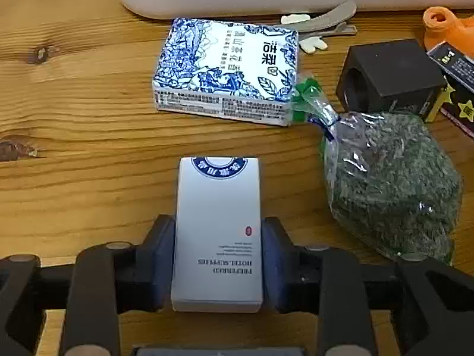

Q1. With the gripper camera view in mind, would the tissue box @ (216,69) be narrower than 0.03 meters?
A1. no

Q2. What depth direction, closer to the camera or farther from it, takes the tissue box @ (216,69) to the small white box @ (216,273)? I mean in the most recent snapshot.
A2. closer

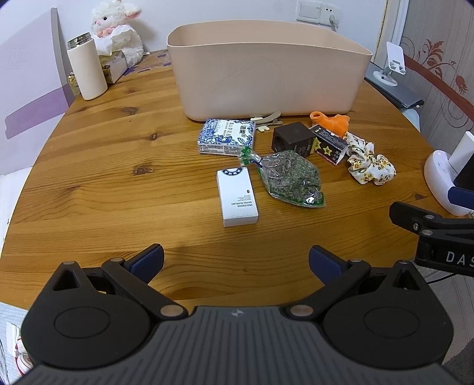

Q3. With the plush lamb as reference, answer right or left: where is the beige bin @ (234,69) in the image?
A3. right

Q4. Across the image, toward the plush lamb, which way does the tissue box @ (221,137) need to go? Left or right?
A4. left

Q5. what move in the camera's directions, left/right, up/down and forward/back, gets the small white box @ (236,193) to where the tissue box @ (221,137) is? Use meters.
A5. left by 0.018 meters, then up by 0.066 meters, then forward by 0.040 meters

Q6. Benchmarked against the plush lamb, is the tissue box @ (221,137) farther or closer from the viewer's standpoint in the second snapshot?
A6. closer

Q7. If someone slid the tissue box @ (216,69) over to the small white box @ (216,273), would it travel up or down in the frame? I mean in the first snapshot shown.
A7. down

